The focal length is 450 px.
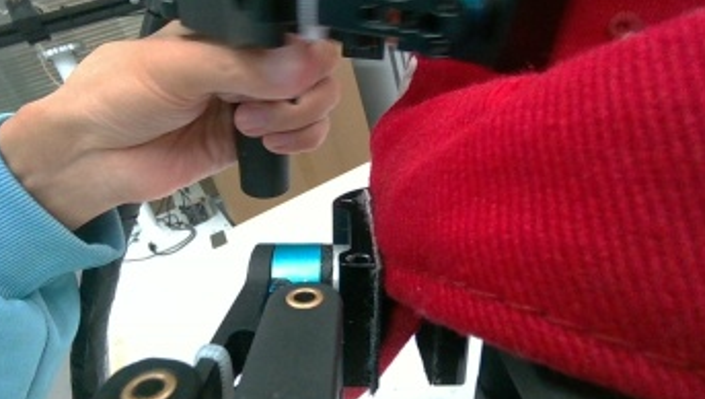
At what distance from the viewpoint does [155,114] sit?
0.503 feet

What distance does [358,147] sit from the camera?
6.987 ft

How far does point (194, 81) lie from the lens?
0.146m

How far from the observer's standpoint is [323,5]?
4.26 inches

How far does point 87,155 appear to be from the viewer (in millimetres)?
164

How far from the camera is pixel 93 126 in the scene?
15.4cm

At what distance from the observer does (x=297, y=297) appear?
0.069 metres

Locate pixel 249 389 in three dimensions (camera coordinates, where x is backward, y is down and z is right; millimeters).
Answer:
(-52, 22, -12)

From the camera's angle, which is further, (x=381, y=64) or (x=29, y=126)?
(x=381, y=64)

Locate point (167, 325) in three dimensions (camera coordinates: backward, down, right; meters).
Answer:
(-0.406, 0.117, -0.171)

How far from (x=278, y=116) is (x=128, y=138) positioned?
0.181ft

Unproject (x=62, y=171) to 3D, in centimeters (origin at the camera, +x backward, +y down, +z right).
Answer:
(-16.6, -1.1, -11.0)

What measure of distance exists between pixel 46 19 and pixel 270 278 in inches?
40.86

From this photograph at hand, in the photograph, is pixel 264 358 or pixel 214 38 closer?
pixel 264 358

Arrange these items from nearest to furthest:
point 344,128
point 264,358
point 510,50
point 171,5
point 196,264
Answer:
point 264,358
point 510,50
point 171,5
point 196,264
point 344,128

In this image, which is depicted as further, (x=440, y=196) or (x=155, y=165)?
(x=155, y=165)

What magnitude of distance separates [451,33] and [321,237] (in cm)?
38.3

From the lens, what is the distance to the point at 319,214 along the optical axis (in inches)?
21.07

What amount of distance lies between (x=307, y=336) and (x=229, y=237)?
1.683 feet

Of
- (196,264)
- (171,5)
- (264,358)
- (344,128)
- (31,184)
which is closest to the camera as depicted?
(264,358)

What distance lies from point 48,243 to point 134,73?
7.6cm

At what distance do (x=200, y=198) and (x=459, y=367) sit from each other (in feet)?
7.705

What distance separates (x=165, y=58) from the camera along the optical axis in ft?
0.471
